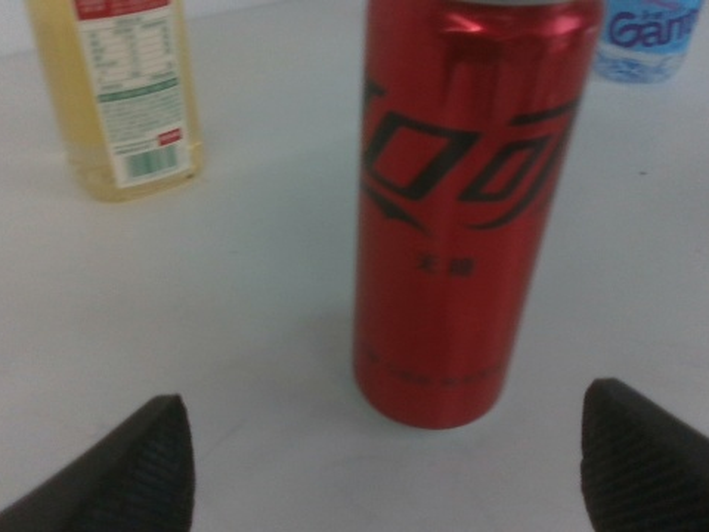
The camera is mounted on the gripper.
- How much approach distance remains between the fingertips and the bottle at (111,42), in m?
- Approximately 0.198 m.
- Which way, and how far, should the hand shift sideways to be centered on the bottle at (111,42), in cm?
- 11.2 cm left, approximately.
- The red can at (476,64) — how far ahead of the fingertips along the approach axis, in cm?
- Approximately 5.2 cm.
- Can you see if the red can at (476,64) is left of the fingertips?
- Nope
